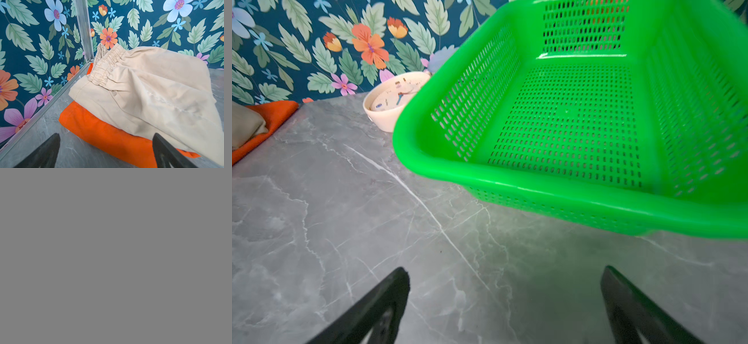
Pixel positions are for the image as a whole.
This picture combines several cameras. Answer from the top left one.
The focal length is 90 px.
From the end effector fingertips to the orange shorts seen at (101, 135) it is 8.2 centimetres.
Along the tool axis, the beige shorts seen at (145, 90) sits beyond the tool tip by 8.3 centimetres.
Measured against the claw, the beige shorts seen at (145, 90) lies right.
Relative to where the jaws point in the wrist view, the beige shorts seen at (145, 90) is 0.5 centimetres up.
